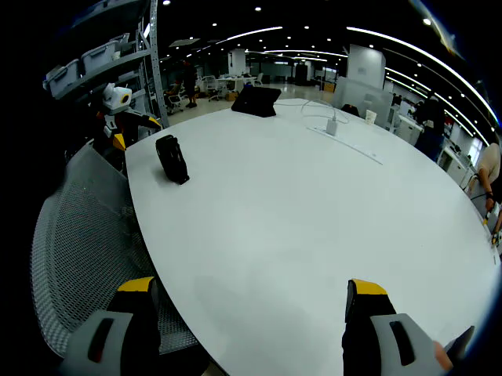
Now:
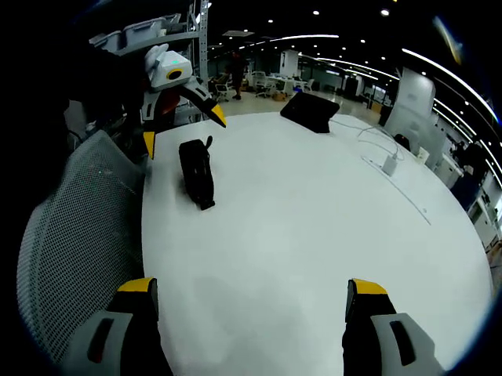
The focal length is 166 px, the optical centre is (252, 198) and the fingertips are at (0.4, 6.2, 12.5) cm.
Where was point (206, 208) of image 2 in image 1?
[183, 183]
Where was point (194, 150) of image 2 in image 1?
[167, 142]
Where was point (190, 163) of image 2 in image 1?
[166, 150]
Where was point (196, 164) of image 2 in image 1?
[171, 149]
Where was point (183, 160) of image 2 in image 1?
[160, 151]
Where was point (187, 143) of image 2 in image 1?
[161, 139]
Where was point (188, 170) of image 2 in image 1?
[165, 156]
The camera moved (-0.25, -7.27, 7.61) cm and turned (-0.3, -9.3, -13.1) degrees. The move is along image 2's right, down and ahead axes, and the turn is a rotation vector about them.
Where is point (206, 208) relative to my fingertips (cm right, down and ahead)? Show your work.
In image 1: (183, 183)
Lens distortion: too large to triangulate
Depth by eye ≈ 25.6 cm
Right of the camera ≈ -7.3 cm
Down from the camera ≈ 1.6 cm
Offset = (right, down, depth) − fingertips = (-7.3, 1.6, 25.6) − (0.4, 6.2, 12.5) = (-7.7, -4.6, 13.1) cm
If I closed now, would that point be between the fingertips? no
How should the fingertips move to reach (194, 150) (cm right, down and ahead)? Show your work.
In image 1: (167, 142)
Lens distortion: too large to triangulate
Depth by eye ≈ 24.4 cm
Right of the camera ≈ -9.2 cm
Down from the camera ≈ -7.7 cm
Offset = (right, down, depth) − fingertips = (-9.2, -7.7, 24.4) − (0.4, 6.2, 12.5) = (-9.6, -13.9, 11.9) cm
If I closed now, would that point be between the fingertips? no
